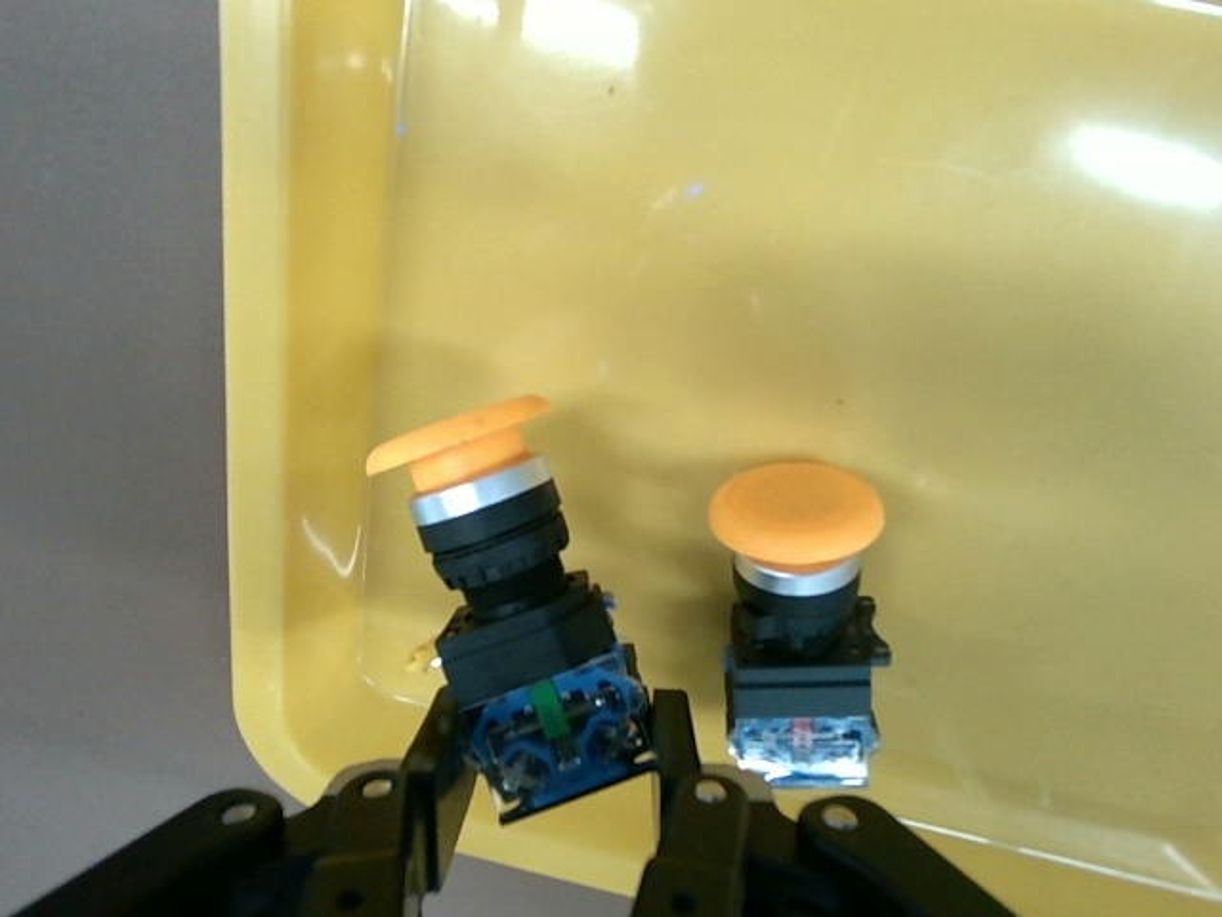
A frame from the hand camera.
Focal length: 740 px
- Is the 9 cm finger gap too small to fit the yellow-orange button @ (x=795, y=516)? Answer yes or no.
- no
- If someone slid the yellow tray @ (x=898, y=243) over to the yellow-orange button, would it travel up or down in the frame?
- down
